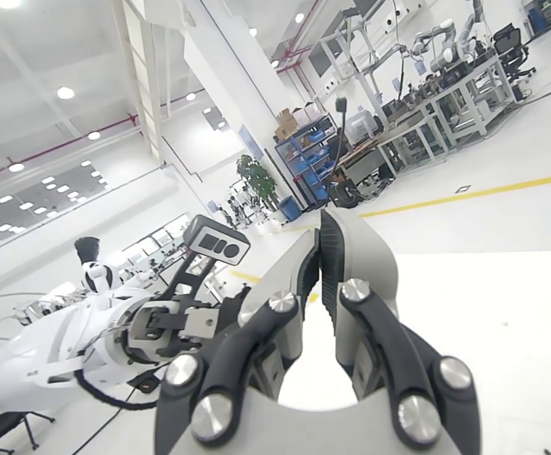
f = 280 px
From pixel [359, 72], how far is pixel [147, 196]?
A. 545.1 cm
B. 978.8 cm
A. 545.1 cm

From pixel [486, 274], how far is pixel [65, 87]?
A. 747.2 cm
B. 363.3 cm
A. 747.2 cm

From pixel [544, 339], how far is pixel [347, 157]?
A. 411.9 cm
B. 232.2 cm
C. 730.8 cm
A. 411.9 cm

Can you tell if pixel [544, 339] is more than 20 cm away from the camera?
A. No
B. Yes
B. Yes

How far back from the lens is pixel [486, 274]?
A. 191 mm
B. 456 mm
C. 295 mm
B. 456 mm

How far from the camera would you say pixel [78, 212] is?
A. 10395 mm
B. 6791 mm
B. 6791 mm

